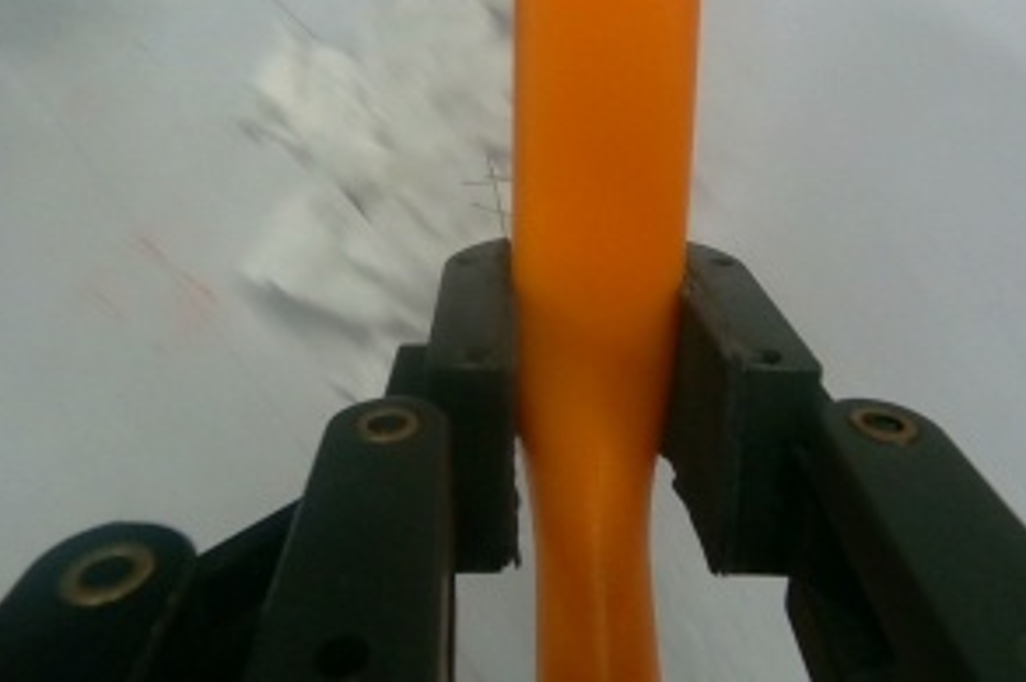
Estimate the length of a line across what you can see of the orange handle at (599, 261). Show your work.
True size ≈ 2.0 cm
Edge pixels: (516, 260), (680, 263)
Size in pixels = √((680 − 516)² + (263 − 260)²) = 164 px
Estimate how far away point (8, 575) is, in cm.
21.3
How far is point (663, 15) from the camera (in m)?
0.084
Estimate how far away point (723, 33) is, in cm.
24.8
